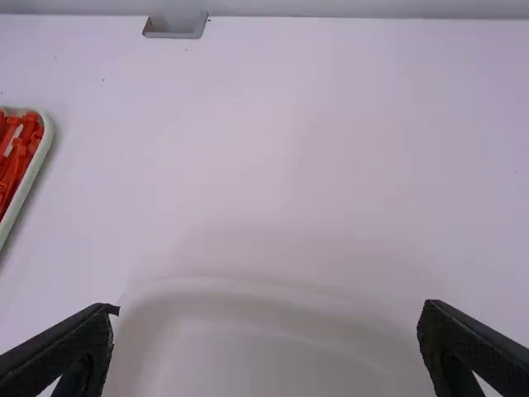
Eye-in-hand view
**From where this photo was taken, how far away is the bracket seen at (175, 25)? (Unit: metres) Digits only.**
0.342

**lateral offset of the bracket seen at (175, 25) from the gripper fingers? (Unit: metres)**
left 0.098

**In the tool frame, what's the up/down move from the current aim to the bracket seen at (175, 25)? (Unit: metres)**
up 0.093

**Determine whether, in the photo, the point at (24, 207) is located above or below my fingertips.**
above

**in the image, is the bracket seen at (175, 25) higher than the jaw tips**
yes

